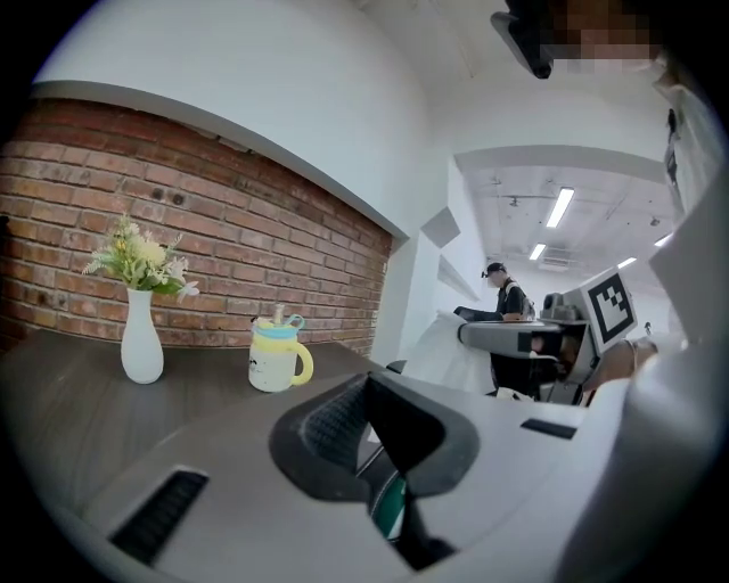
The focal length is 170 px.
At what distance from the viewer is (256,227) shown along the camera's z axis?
20.09 inches

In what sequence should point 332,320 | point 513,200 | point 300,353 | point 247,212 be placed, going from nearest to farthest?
point 300,353 < point 247,212 < point 332,320 < point 513,200

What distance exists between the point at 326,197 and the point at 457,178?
1.00 metres

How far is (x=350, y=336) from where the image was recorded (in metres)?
0.95

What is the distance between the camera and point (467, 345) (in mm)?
168

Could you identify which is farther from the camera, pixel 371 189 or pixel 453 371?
pixel 371 189

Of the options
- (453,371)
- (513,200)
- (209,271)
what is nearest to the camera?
(453,371)

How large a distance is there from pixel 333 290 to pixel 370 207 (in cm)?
43.0

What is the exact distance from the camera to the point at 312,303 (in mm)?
735

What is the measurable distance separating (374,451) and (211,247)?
2.215ft

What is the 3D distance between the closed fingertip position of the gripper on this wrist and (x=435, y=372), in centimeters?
9.7

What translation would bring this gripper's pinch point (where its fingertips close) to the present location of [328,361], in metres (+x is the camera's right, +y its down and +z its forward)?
(-0.151, 0.208, 0.499)

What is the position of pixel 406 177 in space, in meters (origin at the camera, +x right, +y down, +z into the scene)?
(0.237, -0.695, 0.907)

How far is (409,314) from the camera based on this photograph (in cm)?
103.2

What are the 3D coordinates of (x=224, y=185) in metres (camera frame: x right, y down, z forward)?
(-0.448, -0.339, 0.397)

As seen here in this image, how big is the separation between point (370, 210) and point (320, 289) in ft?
1.45

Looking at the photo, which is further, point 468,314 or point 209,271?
point 468,314

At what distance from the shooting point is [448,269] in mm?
1884

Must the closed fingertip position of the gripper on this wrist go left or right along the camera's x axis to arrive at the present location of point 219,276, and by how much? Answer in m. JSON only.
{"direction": "left", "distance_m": 0.474}

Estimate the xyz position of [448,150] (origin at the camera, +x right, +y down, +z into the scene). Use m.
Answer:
(0.554, -0.963, 0.906)

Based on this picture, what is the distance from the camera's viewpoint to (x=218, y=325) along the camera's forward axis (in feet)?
1.49

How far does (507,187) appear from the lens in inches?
87.31

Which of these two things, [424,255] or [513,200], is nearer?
[424,255]

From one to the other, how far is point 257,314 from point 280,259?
223 mm

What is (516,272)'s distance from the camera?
477.7cm

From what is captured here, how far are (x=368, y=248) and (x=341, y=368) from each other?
25.76 inches

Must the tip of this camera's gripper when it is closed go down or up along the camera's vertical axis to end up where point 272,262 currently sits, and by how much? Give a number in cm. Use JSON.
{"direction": "up", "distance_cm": 16.2}
